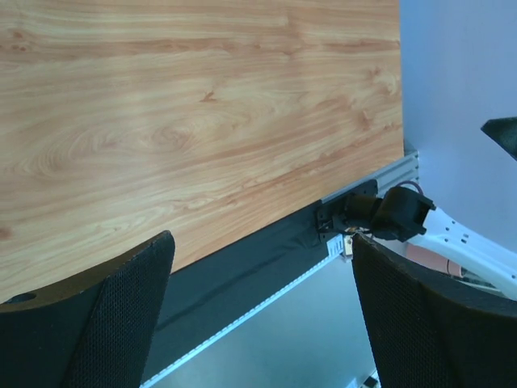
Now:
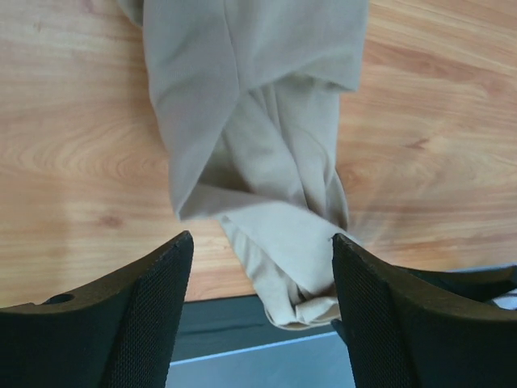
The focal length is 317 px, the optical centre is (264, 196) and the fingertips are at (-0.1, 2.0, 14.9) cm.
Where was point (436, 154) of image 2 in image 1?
[229, 101]
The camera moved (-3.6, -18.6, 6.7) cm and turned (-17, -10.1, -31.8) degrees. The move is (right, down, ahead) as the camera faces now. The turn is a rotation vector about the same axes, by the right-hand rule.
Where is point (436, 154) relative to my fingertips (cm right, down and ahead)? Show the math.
In image 1: (229, 101)
Lens distortion: small
Without the rotation = (229, 101) rotated by (17, 10.1, 31.8) degrees = (375, -1)
Parallax in y = -1 − 154 = -155 px
Pixels from centre = -1 − 196 = -197 px
Depth = (focal length × move down − pixels from centre × move ahead) / parallax = (317 × (-18.6) − (-197) × 6.7) / (-155) = (-5896.2 − (-1319.9)) / (-155) = -4576.3 / (-155) = 29.5 cm
Right of the camera ≈ 16.3 cm
Down from the camera ≈ -3.9 cm
From the fingertips = (right, down, depth) − fingertips = (16.3, -3.9, 29.5) − (-0.1, 2.0, 14.9) = (16.4, -5.9, 14.6) cm
Is that point where the fingertips would close? no
